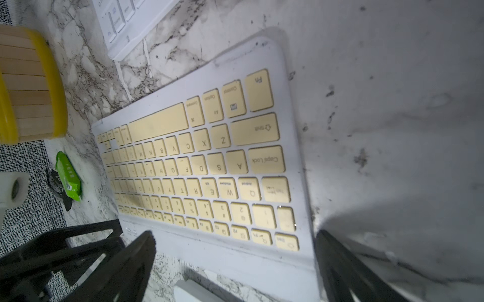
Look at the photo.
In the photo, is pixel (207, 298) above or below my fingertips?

Pixel (207, 298) appears below the fingertips in the photo.

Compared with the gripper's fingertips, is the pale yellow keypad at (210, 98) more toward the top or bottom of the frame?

The pale yellow keypad at (210, 98) is closer to the top edge than the gripper's fingertips.

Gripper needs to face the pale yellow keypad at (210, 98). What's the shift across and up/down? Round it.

Aligning the claw with the pale yellow keypad at (210, 98) in the tool frame takes 0.02 metres to the left and 0.07 metres up.

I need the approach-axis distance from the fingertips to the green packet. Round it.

Looking down the gripper's axis, the fingertips are behind the green packet by 0.17 metres.

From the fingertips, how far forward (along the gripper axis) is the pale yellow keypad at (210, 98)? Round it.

In the gripper's forward direction, the gap from the tips to the pale yellow keypad at (210, 98) measures 0.05 metres.

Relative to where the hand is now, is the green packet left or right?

The green packet is positioned to the gripper's left.

